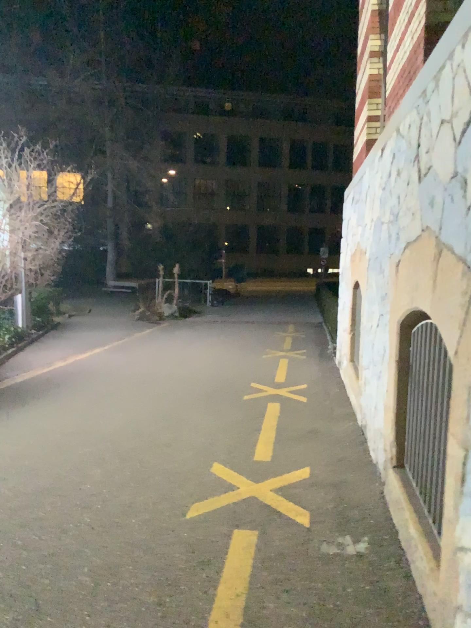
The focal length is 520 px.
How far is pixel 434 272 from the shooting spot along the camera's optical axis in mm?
2457

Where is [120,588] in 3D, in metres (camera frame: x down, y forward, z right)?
(1.43, 2.63, -0.58)

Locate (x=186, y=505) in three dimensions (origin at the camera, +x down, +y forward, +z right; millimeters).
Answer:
(1352, 3539, -328)

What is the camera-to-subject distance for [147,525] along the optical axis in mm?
3262

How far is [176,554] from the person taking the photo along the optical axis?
293 cm

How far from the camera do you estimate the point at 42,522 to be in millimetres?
3303

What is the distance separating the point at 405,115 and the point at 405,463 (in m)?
2.14

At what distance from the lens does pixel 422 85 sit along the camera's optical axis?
2498 millimetres

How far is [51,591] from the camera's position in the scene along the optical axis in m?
2.60

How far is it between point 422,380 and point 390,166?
65.2 inches

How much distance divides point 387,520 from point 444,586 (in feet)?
4.81

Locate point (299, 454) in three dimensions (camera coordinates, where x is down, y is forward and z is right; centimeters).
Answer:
(126, 446, 56)

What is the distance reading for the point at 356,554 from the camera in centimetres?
292

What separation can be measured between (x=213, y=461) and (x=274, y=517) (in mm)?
1095

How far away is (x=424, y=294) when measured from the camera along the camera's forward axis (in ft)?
8.23

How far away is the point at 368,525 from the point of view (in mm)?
3260
